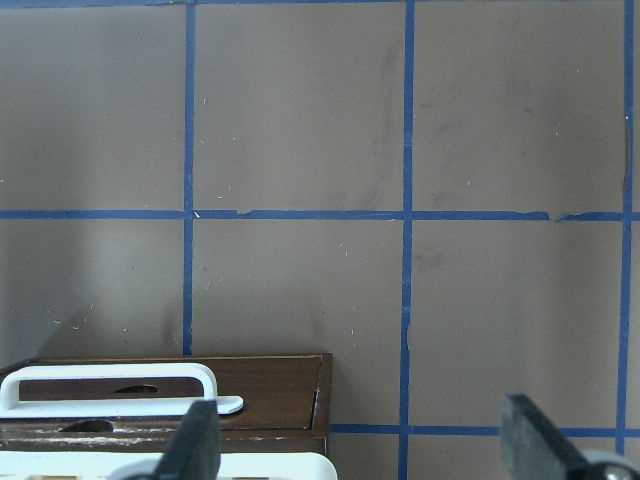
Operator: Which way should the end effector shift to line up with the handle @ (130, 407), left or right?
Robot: The answer is left.
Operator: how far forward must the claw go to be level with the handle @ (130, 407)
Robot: About 8.5 in, forward only.
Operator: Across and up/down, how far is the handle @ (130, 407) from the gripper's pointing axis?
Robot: Move 6.8 in left and 4.1 in down.
